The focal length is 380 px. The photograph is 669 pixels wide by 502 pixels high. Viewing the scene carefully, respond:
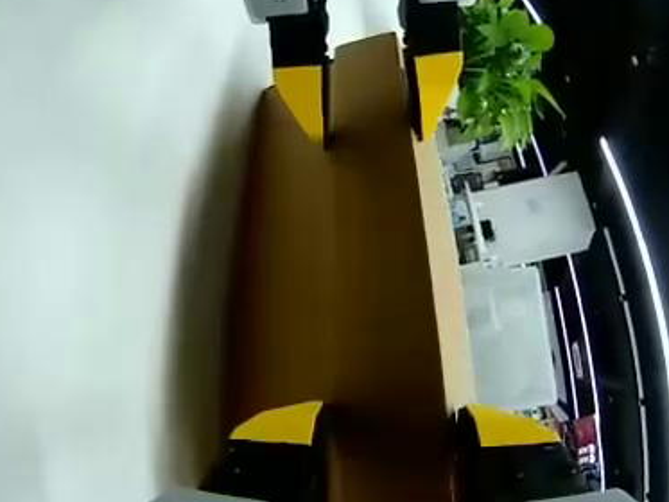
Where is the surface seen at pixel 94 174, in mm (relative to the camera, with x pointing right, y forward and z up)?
(-95, 124, 28)

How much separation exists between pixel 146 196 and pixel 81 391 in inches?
3.35

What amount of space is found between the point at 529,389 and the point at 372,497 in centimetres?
109.0

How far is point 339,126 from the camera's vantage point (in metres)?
0.18

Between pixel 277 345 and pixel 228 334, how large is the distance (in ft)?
0.13

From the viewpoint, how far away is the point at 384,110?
175 mm

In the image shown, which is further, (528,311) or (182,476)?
(528,311)

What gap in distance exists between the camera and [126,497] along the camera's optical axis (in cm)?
10.0

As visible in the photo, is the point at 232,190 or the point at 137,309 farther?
the point at 232,190

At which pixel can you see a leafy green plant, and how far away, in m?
(504, 70), 0.599 m

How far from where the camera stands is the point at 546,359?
1.00 metres

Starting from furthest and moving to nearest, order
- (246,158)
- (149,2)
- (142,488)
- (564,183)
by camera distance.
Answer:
(564,183) > (246,158) > (149,2) > (142,488)

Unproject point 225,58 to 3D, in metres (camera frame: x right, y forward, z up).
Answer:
(-0.074, 0.215, 0.123)

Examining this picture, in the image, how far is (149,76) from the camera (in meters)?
0.15

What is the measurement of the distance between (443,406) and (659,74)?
3.62 meters

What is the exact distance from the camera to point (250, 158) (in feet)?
0.74

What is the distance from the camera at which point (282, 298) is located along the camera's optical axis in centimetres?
15.6

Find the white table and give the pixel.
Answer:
(11, 196)

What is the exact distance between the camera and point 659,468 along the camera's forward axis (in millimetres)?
2699
